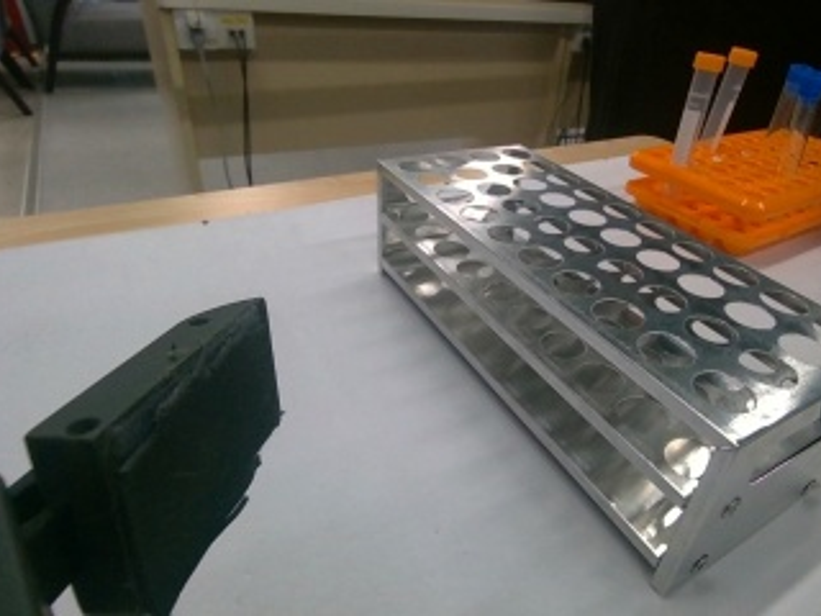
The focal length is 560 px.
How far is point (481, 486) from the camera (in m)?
0.22
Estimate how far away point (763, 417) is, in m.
0.16
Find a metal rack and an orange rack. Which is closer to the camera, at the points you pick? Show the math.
Metal rack: pixel (650, 352), depth ≈ 18.3 cm
Orange rack: pixel (740, 201), depth ≈ 39.7 cm
Comparison: 18.3 < 39.7
Closer to the camera: metal rack
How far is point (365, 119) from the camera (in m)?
1.63
